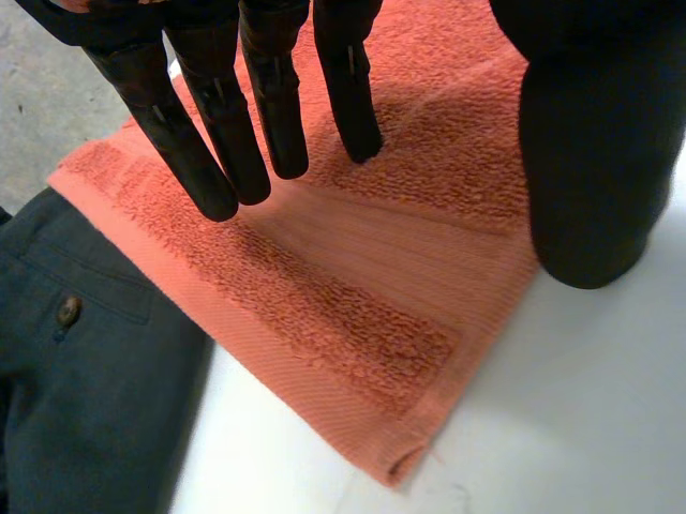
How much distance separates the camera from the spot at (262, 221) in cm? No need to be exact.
~17cm
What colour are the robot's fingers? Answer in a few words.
Black.
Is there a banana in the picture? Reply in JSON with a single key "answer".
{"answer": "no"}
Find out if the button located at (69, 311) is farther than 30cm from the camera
nope
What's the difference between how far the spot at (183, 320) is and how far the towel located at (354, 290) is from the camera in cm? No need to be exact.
~4cm
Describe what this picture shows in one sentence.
A black robotic hand is held over an orange towel lying on a white surface, with some dark clothing with a button at the left.
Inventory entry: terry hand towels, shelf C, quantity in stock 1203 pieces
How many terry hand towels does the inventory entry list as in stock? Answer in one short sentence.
The entry lists 1203 pieces in stock.
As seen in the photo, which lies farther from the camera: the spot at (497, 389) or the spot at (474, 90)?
the spot at (474, 90)
